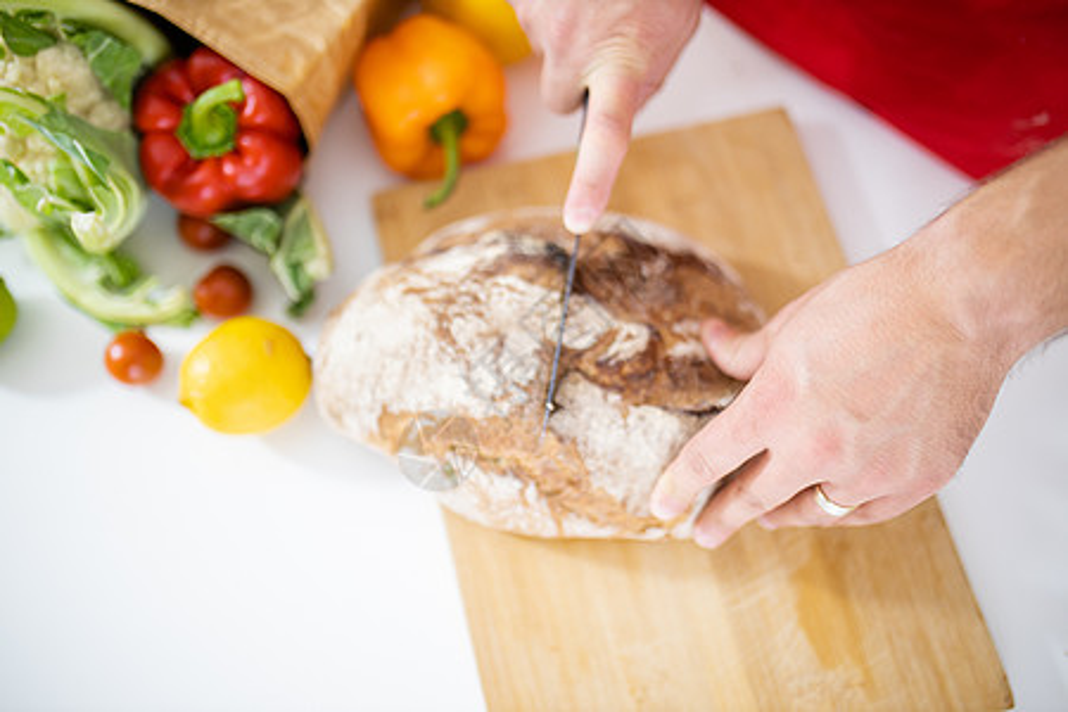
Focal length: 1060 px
I'd like to know the distance between the surface at [988, 276] and the orange bell pepper at [430, 100]. (in cm) Leave out the unit.
33.7
I'd like to know the distance between the round crusty bread at [499, 357] and the red bell pepper at [217, 136]. (in cm) Leave out the unit.
21.9
I'd like to know the distance between the lemon at [245, 376] and the knife at [563, 307]. (in cm) Leave out the unit.
18.1
